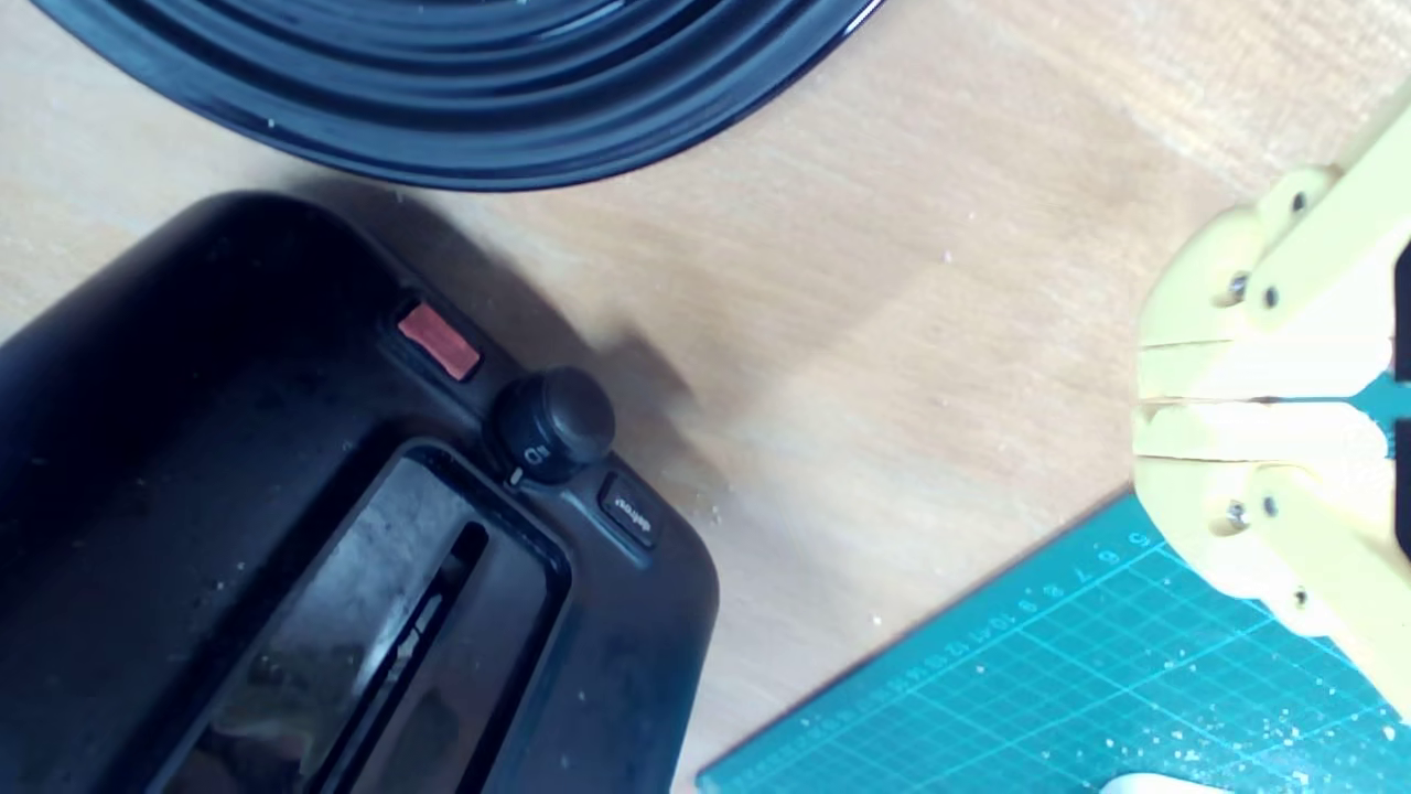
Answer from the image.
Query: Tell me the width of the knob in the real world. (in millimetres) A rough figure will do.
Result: 40 mm.
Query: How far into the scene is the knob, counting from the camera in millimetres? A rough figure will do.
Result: 265 mm.
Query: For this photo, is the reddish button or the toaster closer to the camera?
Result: The toaster.
